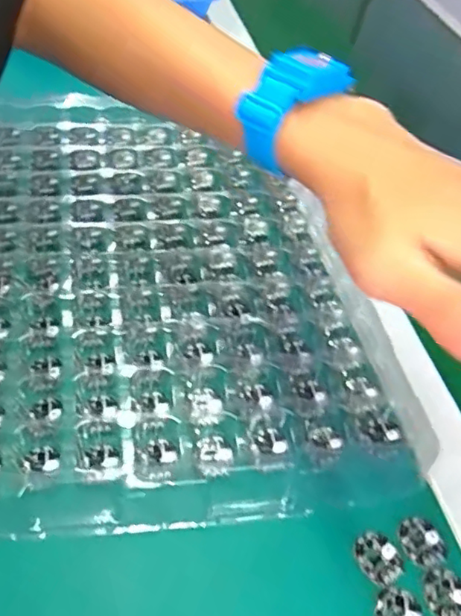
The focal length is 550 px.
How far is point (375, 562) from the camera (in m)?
0.28
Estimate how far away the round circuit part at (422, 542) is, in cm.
28.7
